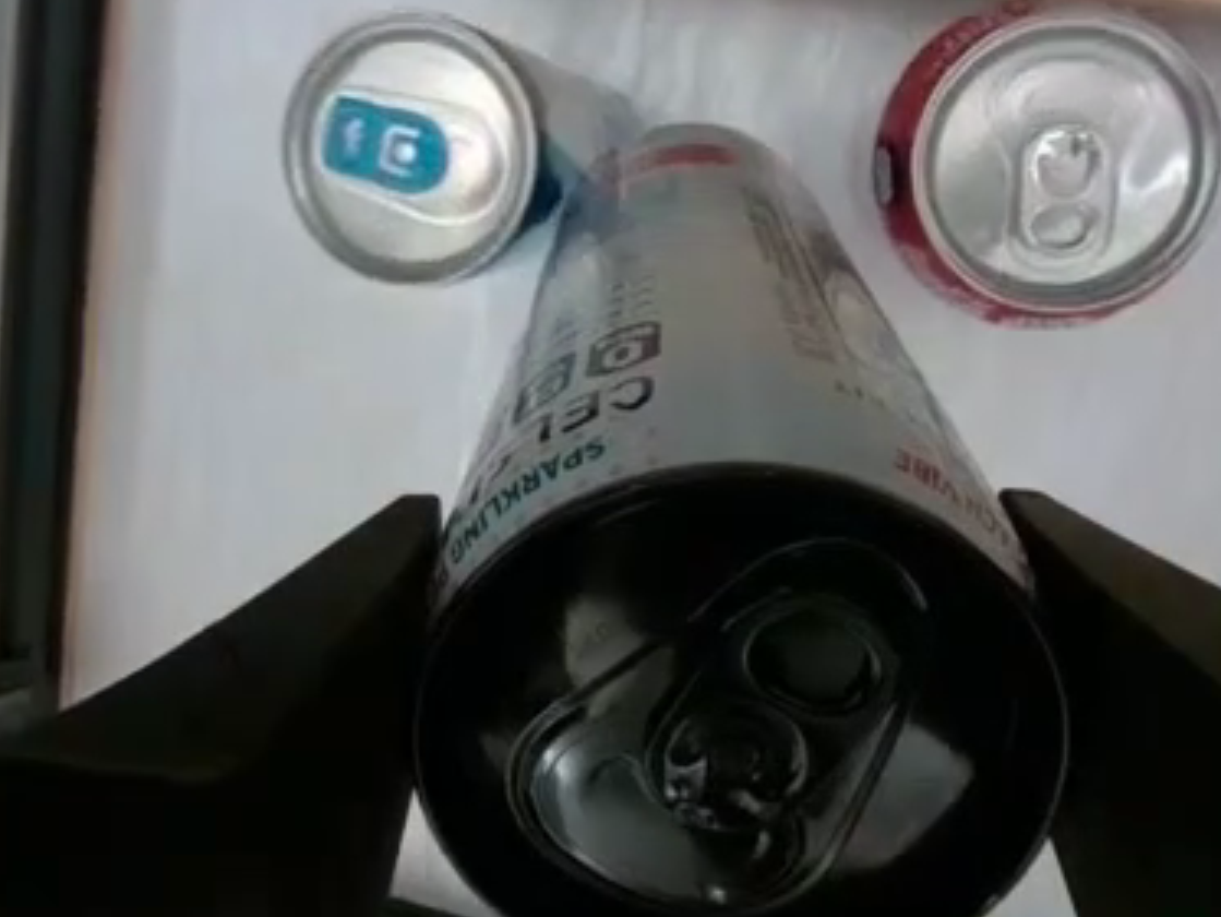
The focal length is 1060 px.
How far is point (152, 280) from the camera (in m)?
0.364
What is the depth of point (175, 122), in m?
0.350
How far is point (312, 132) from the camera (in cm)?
20.6
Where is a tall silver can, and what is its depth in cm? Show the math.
Location: (738, 709)
Opposite edges: (446, 527), (1009, 527)
Size in pixels = 1009 - 446 = 563 px
Physical size ≈ 4.7 cm
Distance = focal length · physical size / size in pixels = 1060 · 4.7 / 563 = 8.8 cm
